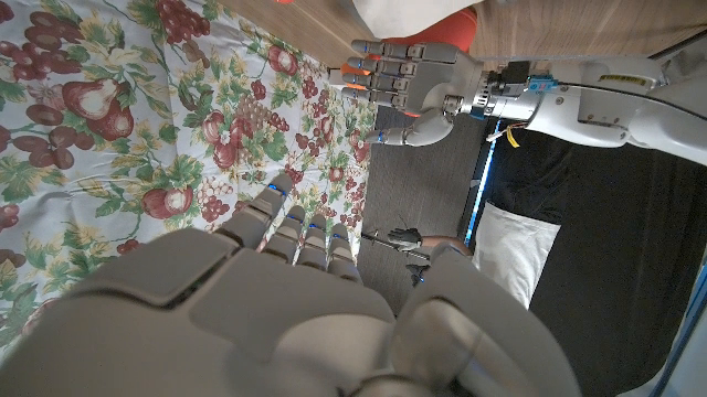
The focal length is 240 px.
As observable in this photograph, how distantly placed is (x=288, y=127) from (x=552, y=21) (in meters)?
0.597

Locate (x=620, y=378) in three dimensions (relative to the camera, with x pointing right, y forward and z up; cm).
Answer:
(166.5, 150.6, -99.0)

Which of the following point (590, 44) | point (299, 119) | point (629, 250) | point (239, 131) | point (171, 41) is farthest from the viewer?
point (629, 250)

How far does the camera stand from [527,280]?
1128mm

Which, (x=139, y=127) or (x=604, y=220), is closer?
(x=139, y=127)

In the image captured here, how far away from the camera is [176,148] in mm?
475

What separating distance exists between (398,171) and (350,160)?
1080mm

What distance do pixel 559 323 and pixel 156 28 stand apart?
230.6cm

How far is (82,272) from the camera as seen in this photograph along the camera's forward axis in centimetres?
43.6

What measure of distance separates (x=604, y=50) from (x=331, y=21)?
0.473 m

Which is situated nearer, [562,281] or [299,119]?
[299,119]

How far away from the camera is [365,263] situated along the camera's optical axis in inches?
88.42

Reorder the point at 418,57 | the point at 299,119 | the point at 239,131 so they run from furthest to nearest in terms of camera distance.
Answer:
1. the point at 299,119
2. the point at 239,131
3. the point at 418,57

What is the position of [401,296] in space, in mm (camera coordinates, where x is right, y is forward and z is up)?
(465, 2156, -746)

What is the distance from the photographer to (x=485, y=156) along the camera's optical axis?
1763 mm

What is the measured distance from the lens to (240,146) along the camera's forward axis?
2.009 feet

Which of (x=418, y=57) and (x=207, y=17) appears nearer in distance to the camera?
(x=418, y=57)

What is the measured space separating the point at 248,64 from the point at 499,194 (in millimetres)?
1093

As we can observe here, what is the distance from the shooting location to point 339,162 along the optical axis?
976 mm

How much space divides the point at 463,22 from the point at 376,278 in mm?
2057

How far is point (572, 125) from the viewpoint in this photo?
28.2 centimetres

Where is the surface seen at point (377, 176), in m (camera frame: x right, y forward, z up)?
(0.244, 2.102, 0.219)

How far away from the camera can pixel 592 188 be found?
1.445 metres
